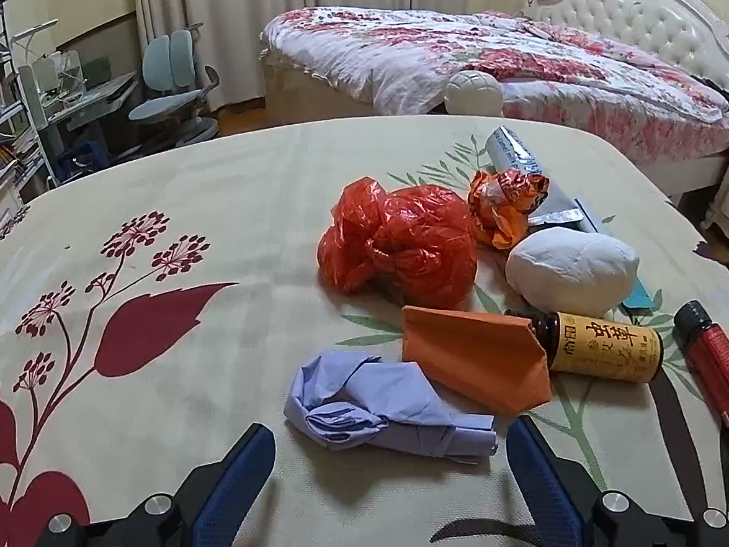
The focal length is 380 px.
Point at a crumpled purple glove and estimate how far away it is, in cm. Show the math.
Pixel: (378, 408)
Endpoints: (389, 449), (396, 361)
Size in pixels = √((396 - 389)² + (449 - 361)²) = 88 px
Real size ≈ 3.0 cm
Distance = focal length · real size / size in pixels = 380 · 3.0 / 88 = 13.0 cm
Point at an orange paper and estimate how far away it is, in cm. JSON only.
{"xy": [471, 356], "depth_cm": 13.4}
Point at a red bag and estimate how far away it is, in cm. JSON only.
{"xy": [403, 244], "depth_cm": 15.2}
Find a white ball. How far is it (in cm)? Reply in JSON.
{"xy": [571, 272], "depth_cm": 14.4}
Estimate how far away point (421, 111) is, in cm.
56.2
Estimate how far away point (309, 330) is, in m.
0.165
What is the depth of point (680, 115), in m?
0.778
